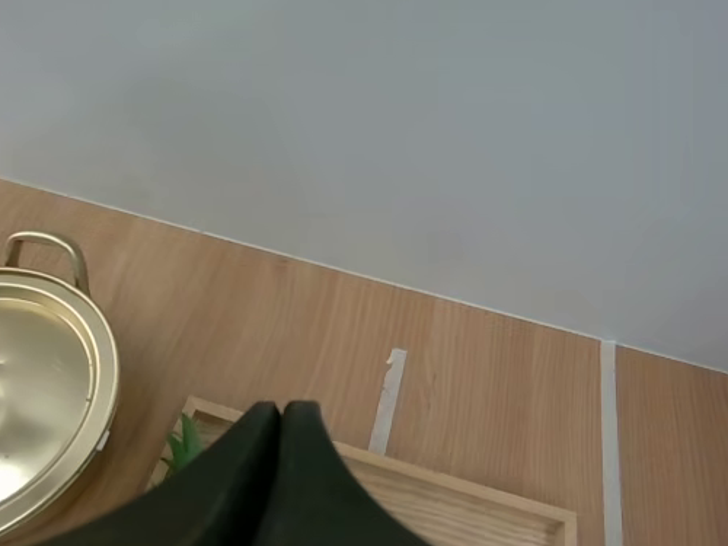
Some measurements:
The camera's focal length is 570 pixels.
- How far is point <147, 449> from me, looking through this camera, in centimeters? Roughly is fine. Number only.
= 37
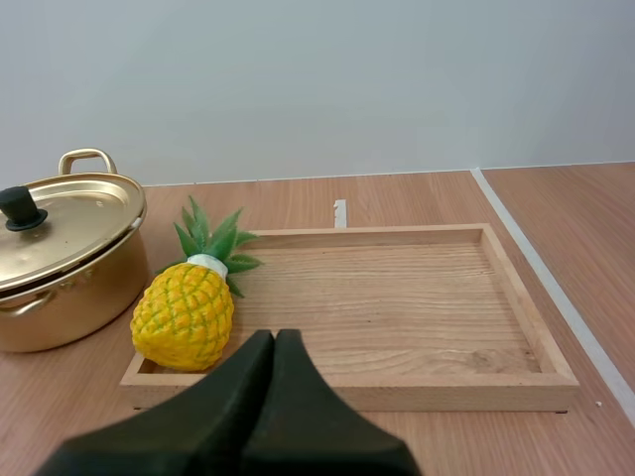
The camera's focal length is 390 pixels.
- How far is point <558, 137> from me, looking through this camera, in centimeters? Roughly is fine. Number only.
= 44
